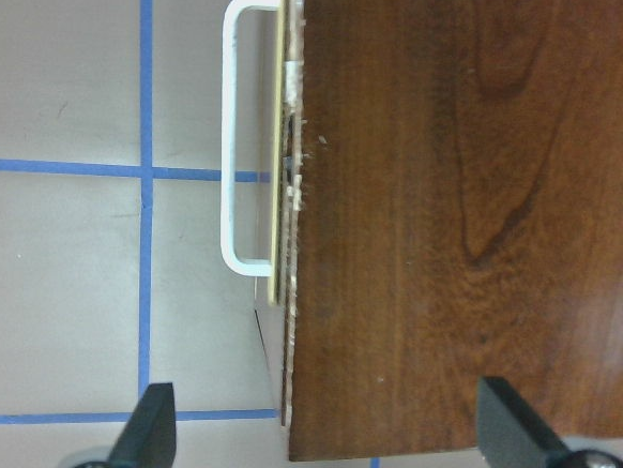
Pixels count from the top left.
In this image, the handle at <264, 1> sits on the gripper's left.
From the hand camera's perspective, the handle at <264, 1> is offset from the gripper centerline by 163 mm up.
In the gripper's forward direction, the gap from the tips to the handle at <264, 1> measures 142 mm.
